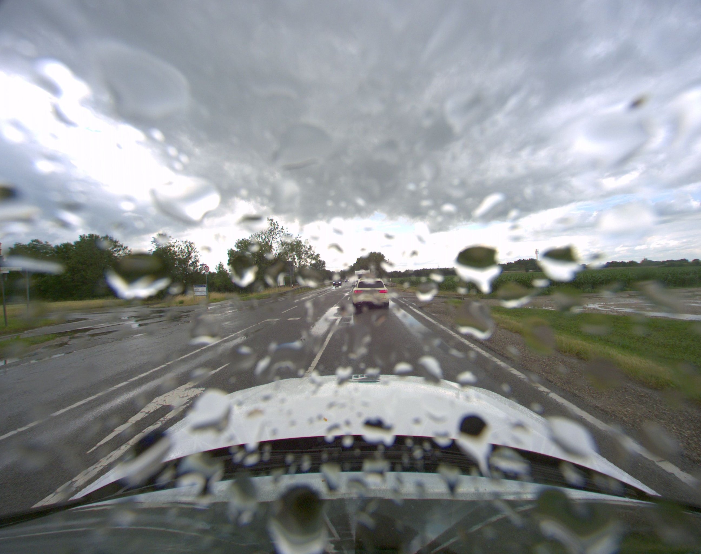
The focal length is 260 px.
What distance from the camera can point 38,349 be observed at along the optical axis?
7303 millimetres

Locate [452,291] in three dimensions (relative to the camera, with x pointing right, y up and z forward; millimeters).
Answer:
(10283, -1708, 27737)

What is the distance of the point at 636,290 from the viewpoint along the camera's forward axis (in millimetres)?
23270

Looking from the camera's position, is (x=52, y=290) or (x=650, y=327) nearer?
(x=650, y=327)

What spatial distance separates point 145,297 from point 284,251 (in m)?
22.7

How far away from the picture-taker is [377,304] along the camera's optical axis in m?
12.3

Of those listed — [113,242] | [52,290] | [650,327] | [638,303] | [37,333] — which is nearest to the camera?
[650,327]

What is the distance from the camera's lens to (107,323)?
12.0 m

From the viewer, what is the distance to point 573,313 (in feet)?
37.7

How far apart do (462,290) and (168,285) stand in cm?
4351

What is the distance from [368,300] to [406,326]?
4471mm

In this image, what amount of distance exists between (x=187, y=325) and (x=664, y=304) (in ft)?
77.8

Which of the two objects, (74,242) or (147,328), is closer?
(147,328)

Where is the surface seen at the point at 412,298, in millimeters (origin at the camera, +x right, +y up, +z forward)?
(4032, -1580, 18455)

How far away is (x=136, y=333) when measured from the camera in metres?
9.13

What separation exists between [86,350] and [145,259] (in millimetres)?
44268

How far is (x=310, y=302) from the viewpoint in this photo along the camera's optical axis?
16.9 m

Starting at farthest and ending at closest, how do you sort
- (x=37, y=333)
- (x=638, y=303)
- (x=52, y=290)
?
(x=52, y=290)
(x=638, y=303)
(x=37, y=333)

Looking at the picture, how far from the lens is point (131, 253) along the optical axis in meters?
47.3

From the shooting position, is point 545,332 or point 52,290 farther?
point 52,290

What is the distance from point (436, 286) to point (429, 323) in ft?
99.1

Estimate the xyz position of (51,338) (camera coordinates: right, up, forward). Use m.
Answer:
(-10.27, -2.09, 8.85)

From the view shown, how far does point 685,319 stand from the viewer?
959cm
